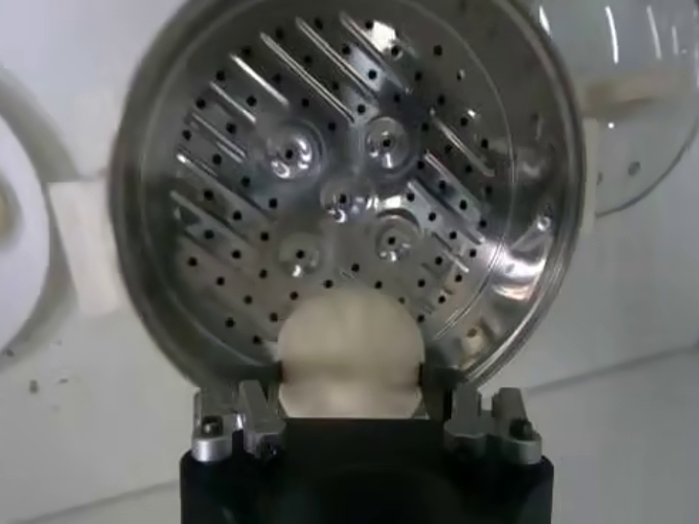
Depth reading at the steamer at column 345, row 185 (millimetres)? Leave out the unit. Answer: 334
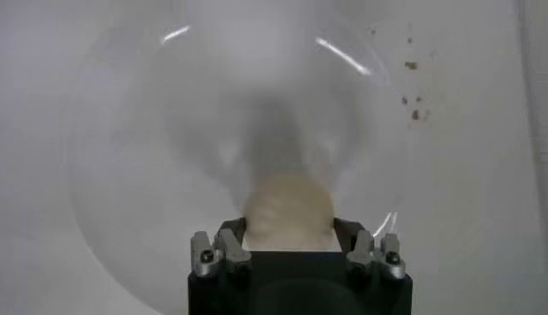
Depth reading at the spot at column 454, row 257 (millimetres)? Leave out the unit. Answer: 312
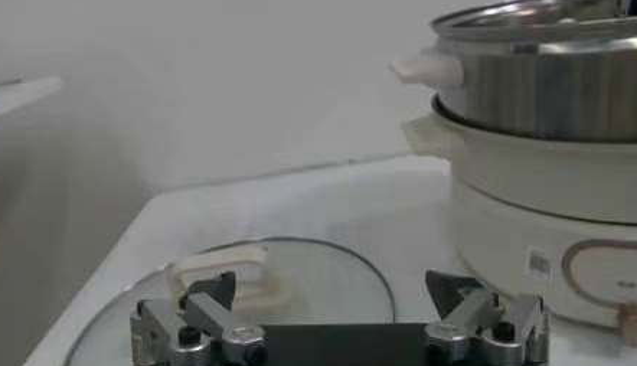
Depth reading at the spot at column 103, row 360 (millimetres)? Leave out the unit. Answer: 395
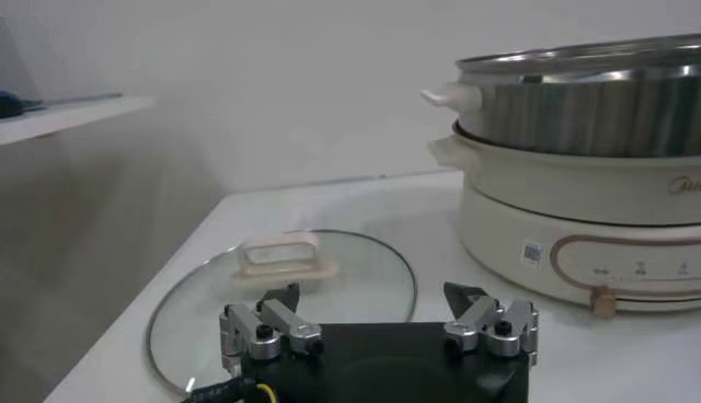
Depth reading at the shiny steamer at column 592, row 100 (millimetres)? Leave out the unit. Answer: 259
